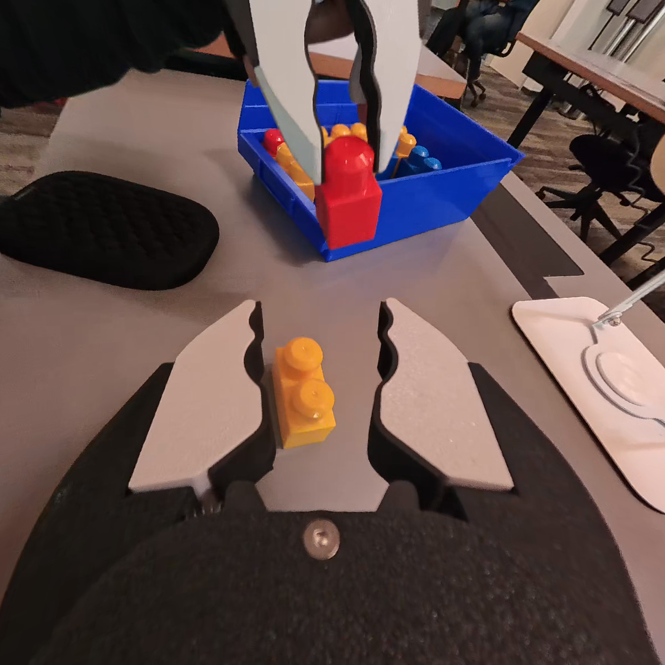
<question>What's the range from the camera to the spot at (322, 305) in centimeters? Leave out the unit.</question>
<answer>30.9</answer>
<question>i need the depth for the spot at (234, 77)
(in centimeters) Leave out the unit.</question>
<answer>59.9</answer>
<question>Camera-to-spot at (161, 235) range in centimeters? Leave out the unit.</question>
<answer>28.4</answer>
<question>Looking at this photo, what's the depth of the spot at (201, 238) in centimeters? Leave out the unit.</question>
<answer>29.8</answer>
